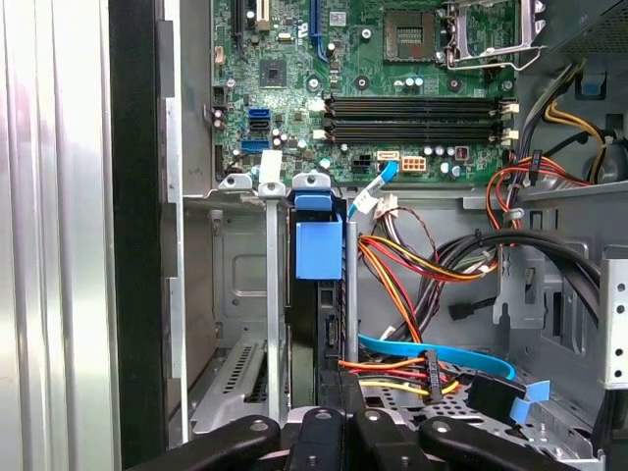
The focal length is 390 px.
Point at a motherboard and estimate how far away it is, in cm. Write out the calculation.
Location: (340, 85)
Opposite edges: (213, 92), (514, 92)
Size in the image = 514 − 213 = 301 px
Actual size ≈ 24.5 cm
Distance from the camera = focal length × actual size ÷ size in the image = 390 × 24.5 ÷ 301 = 31.7 cm
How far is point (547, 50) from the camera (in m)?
0.290
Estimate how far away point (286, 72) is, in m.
0.313
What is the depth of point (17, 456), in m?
0.339
